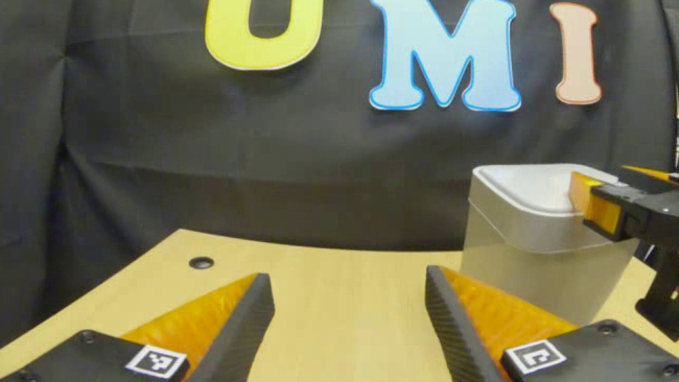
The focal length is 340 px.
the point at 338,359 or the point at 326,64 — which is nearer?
the point at 338,359

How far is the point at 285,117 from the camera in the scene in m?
0.717

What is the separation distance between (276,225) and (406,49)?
22.13 inches

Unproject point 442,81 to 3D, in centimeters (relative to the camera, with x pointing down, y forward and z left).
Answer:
(-26.6, 67.1, -22.9)

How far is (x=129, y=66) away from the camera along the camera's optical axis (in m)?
0.689

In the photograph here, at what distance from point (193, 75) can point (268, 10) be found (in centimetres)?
25.1

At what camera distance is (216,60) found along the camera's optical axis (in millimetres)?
681

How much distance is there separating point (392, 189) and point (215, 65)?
52.8cm

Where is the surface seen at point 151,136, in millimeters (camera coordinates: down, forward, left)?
(-139, 749, 482)

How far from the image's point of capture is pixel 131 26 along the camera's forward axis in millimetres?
653

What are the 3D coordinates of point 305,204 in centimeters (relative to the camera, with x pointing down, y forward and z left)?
(3.6, 78.7, 8.0)

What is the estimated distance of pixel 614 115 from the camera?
0.671 meters

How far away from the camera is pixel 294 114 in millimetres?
714

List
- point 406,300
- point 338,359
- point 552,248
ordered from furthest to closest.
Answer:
point 406,300 > point 338,359 > point 552,248

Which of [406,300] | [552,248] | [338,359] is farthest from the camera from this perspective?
[406,300]

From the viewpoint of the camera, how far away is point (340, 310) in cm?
57.9

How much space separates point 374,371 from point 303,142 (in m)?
0.545

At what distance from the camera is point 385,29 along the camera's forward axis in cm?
63.7

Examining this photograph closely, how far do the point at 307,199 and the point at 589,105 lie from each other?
2.562 ft

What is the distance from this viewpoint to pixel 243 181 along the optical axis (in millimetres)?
775

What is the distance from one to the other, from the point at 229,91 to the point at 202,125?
0.384ft
